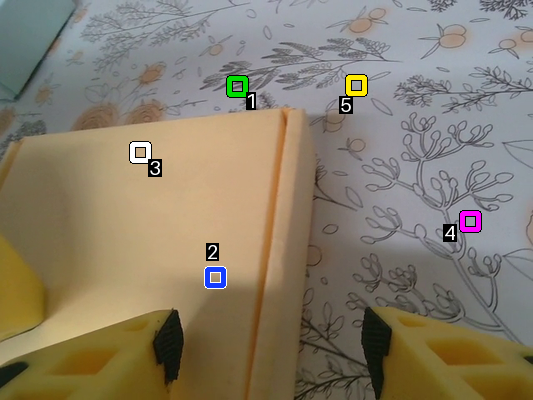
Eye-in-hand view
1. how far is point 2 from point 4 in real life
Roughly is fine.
about 96 millimeters
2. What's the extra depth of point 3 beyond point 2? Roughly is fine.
about 31 millimeters
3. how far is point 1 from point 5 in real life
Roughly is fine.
about 69 millimeters
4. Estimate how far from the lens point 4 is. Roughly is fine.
about 121 millimeters
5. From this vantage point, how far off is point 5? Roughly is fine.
about 162 millimeters
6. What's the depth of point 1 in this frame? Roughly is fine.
about 189 millimeters
